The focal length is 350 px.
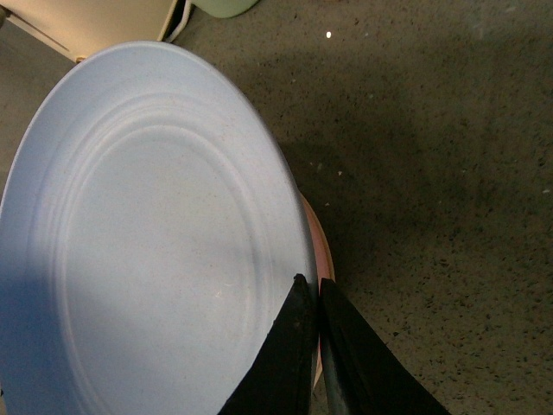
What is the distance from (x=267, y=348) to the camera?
71 millimetres

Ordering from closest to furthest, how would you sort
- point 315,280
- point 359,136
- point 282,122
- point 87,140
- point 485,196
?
point 315,280 < point 87,140 < point 485,196 < point 359,136 < point 282,122

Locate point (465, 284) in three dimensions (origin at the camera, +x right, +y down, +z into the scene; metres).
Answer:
(0.113, 0.044, 0.204)

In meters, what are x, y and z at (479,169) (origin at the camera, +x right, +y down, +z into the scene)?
(0.128, -0.027, 0.216)

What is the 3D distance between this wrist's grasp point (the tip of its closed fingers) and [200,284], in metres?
0.057

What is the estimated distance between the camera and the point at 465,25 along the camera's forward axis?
0.244 metres

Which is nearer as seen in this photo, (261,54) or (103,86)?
(103,86)

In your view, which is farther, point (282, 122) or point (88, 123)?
point (282, 122)

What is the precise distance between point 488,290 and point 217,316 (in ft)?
0.520

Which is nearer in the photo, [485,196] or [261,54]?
[485,196]

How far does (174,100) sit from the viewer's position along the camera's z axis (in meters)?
0.147

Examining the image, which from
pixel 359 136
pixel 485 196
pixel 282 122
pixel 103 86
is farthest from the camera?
pixel 282 122

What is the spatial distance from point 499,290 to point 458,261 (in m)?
0.026

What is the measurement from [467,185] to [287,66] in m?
0.191

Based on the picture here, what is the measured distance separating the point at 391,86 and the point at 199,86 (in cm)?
17.9

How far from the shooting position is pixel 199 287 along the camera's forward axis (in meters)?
0.142

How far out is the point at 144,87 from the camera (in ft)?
0.498

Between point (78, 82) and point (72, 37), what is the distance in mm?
254

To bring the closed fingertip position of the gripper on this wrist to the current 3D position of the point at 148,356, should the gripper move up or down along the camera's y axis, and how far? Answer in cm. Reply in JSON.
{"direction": "down", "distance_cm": 4.2}

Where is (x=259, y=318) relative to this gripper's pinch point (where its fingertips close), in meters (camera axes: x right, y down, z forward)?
(-0.014, 0.017, 0.027)

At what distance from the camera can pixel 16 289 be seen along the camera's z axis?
0.193 metres

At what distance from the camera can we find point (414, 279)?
21.9 centimetres

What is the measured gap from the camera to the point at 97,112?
0.171 metres

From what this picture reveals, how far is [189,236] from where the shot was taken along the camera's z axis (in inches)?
5.76

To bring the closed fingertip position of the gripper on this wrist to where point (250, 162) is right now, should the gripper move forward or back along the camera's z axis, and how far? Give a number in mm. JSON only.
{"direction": "forward", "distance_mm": 25}

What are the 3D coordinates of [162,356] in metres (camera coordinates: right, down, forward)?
(-0.050, 0.063, 0.149)

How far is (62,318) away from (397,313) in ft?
0.653
